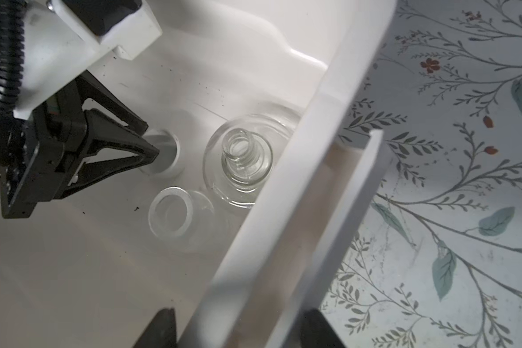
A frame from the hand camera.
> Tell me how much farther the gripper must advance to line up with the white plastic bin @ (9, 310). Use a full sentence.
Along where the gripper points, the separation between its tips and the white plastic bin is 1.9 inches.
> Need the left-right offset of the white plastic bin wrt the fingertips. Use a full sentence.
Measured sideways from the fingers, the position of the white plastic bin is 4.8 inches to the left.
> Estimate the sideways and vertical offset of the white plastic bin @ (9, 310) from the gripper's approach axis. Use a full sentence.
The sideways and vertical offset from the gripper's axis to the white plastic bin @ (9, 310) is 4.8 inches to the left and 2.1 inches down.
